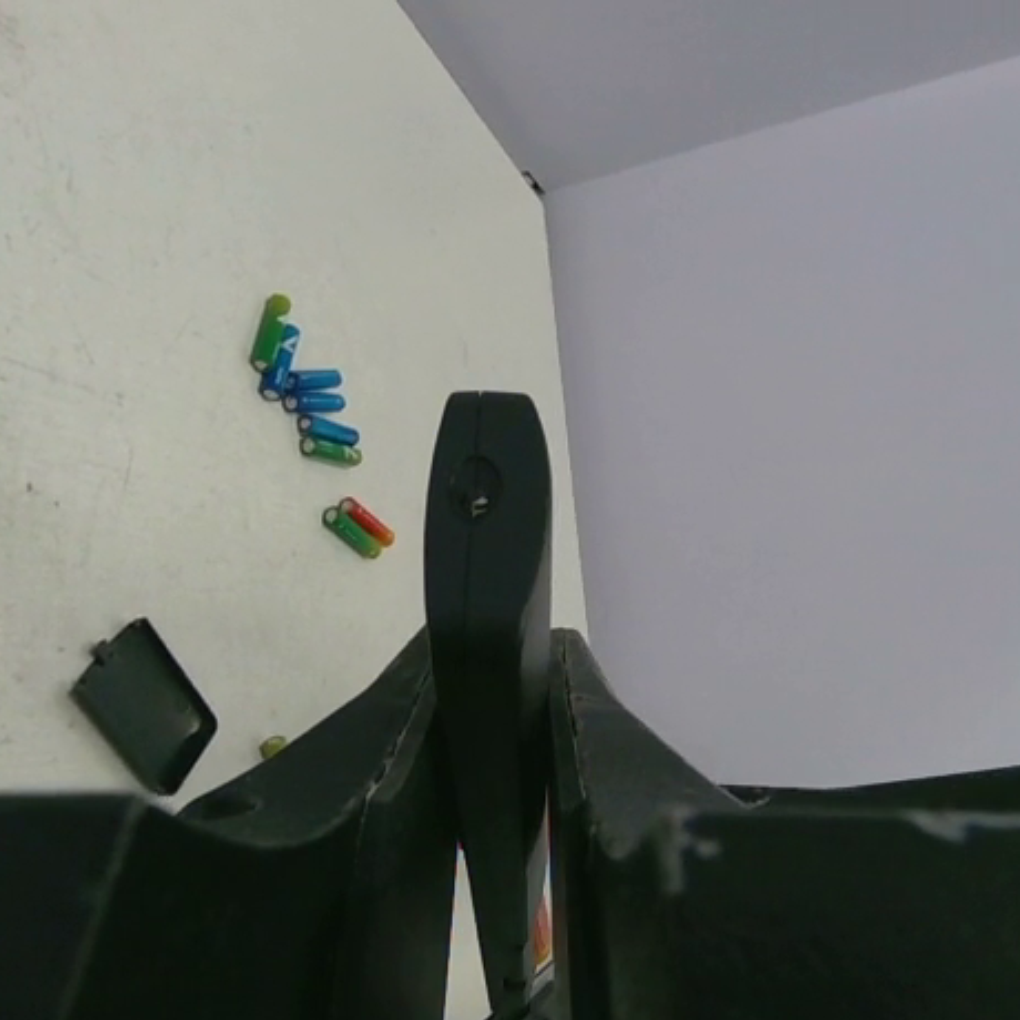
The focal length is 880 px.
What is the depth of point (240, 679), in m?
0.37
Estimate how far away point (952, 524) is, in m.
0.77
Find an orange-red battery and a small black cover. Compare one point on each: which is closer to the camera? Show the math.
Orange-red battery: pixel (349, 504), depth ≈ 45.9 cm
Small black cover: pixel (136, 697), depth ≈ 31.0 cm
Depths: 31.0 < 45.9
Closer to the camera: small black cover
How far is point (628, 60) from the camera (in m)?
0.78
